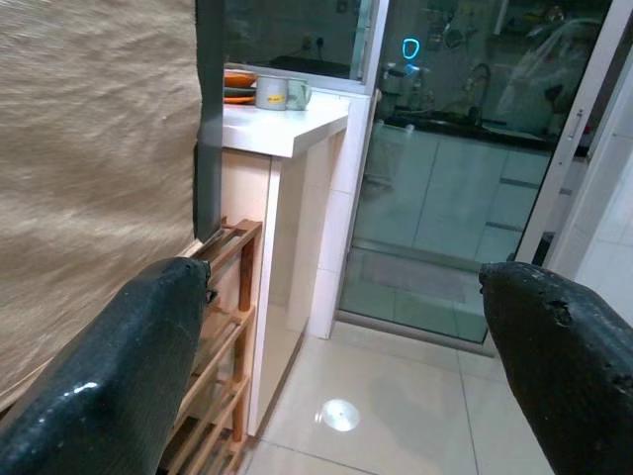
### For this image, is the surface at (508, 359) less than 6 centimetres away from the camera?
nope

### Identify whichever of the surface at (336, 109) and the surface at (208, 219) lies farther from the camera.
the surface at (336, 109)

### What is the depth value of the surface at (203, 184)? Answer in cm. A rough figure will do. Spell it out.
forty-eight centimetres

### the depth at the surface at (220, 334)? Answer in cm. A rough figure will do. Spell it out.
sixty-eight centimetres

